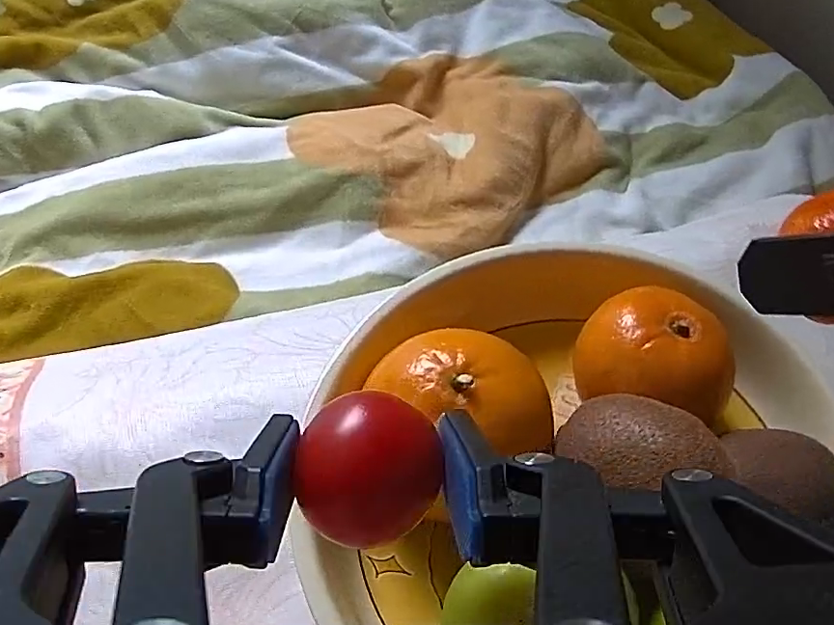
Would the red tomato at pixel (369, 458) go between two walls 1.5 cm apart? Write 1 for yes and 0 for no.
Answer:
0
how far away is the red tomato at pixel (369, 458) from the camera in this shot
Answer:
13.3 cm
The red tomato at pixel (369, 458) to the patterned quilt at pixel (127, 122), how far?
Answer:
59.4 cm
